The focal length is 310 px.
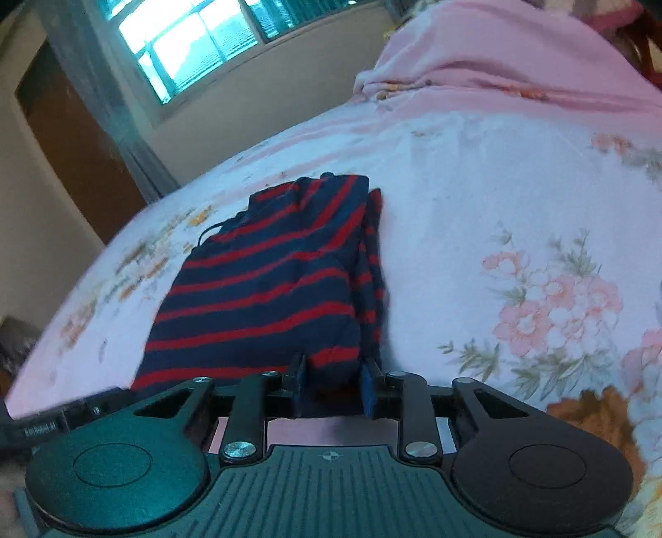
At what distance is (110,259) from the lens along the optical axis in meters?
0.857

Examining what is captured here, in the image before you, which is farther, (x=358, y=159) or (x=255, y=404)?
(x=358, y=159)

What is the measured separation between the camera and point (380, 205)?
0.285 metres

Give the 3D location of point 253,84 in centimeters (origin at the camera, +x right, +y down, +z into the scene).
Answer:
(-44.5, -116.5, 146.0)

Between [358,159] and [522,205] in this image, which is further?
[358,159]

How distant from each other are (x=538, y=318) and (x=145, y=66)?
2.360m

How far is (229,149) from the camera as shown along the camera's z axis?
1.714 metres

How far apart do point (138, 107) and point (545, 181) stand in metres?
2.247

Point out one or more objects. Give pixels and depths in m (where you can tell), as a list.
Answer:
- garment (265, 282): 0.224 m
- window (195, 42)

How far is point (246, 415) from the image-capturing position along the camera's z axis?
0.071 metres

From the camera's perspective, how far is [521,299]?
15.6cm

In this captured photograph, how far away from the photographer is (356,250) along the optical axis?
228mm

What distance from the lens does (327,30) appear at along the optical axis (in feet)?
4.068

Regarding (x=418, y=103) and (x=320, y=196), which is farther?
(x=418, y=103)

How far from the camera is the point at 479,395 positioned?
8.0 centimetres

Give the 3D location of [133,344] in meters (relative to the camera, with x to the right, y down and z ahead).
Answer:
(-0.247, 0.072, 0.325)

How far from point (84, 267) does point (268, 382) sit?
2.848 meters

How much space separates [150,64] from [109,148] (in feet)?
2.182
